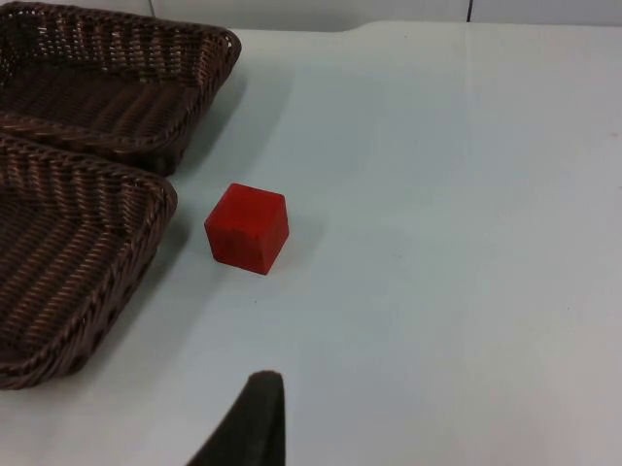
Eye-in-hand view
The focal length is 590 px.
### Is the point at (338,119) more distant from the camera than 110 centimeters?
no

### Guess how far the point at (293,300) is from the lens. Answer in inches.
approx. 18.5 inches

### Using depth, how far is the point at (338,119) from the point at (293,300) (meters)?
approx. 0.229 meters

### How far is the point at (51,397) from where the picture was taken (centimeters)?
approx. 42.7 centimeters

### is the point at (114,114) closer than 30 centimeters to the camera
no

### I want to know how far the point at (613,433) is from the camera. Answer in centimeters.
approx. 39.0 centimeters

